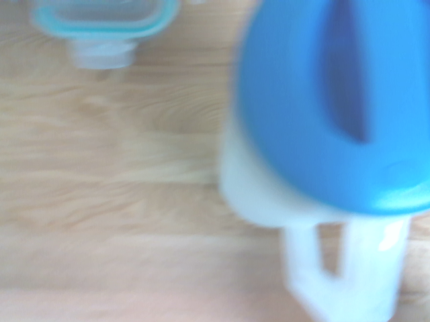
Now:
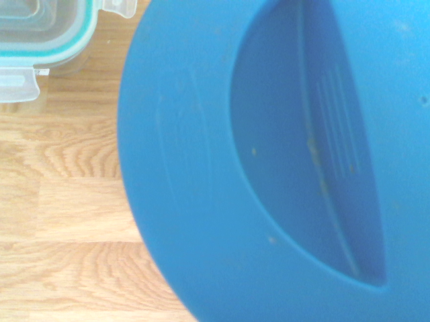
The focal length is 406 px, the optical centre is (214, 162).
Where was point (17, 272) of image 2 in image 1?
[102, 204]
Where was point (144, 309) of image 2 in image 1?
[199, 237]
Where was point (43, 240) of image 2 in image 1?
[122, 180]
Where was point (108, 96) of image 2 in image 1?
[173, 70]
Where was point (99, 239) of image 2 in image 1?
[165, 181]
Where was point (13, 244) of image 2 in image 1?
[98, 183]
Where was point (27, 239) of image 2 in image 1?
[110, 178]
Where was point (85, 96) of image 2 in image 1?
[155, 69]
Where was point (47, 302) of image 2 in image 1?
[124, 228]
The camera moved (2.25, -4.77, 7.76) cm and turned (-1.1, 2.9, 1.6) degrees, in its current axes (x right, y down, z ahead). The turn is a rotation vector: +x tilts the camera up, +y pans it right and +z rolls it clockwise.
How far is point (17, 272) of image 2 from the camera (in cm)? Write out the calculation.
Match in image 1: (102, 204)
Lens distortion: small
Without the rotation = (102, 204) rotated by (1.1, -2.9, -1.6) degrees = (81, 200)
Parallax in y = 200 - 272 = -72 px
Pixels from centre = 200 - 162 = 38 px
Depth = (focal length * move down - pixels from centre * move ahead) / parallax = (406 * (-4.77) - 38 * 7.76) / (-72) = (-1936.62 - 294.88) / (-72) = -2231.5 / (-72) = 31.0 cm
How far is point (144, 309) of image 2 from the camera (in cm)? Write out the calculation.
Match in image 1: (199, 237)
Lens distortion: small
Without the rotation = (199, 237) rotated by (1.1, -2.9, -1.6) degrees = (180, 230)
Parallax in y = 230 - 309 = -79 px
Pixels from centre = 230 - 162 = 68 px
Depth = (focal length * move down - pixels from centre * move ahead) / parallax = (406 * (-4.77) - 68 * 7.76) / (-79) = (-1936.62 - 527.68) / (-79) = -2464.3 / (-79) = 31.2 cm
